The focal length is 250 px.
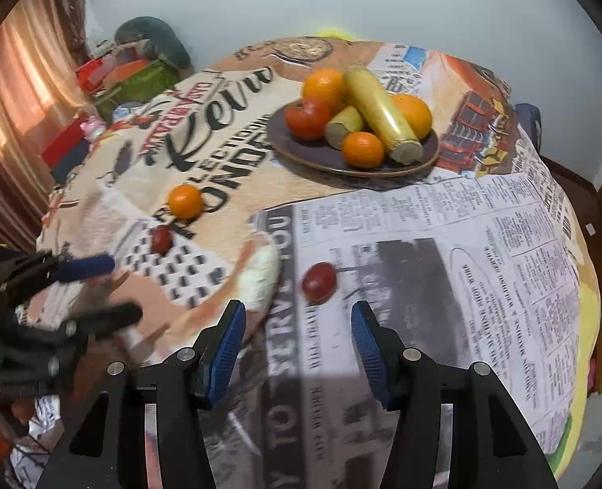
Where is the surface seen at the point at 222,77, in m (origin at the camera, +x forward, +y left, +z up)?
(0.393, 0.155, 0.334)

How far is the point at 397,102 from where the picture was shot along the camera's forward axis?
21.9cm

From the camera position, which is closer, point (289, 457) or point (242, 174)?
point (289, 457)

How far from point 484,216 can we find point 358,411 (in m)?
0.189

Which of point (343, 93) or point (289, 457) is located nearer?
point (289, 457)

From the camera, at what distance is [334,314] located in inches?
5.80

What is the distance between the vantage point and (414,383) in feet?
0.203

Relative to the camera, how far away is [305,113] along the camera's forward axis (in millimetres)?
218

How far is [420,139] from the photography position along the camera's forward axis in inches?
9.24

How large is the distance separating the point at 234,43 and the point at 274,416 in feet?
5.149

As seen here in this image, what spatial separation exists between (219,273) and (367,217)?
0.119 meters

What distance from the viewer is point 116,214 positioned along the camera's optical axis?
0.219m

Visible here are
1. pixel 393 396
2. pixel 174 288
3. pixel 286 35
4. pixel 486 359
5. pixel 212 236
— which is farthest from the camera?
pixel 286 35

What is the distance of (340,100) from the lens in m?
0.242

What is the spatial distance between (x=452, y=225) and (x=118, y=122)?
0.511 metres

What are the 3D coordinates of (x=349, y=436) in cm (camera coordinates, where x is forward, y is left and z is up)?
(10.5, -2.7, -10.6)

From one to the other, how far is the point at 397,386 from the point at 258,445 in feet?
0.293

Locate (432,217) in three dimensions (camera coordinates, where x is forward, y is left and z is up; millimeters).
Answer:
(185, -109, 22)

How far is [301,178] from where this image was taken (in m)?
0.221

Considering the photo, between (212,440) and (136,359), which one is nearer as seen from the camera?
(212,440)

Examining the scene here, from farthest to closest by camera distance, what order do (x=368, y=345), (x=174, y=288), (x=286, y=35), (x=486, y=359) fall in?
(x=286, y=35) > (x=174, y=288) > (x=486, y=359) > (x=368, y=345)

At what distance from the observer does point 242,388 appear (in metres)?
0.121
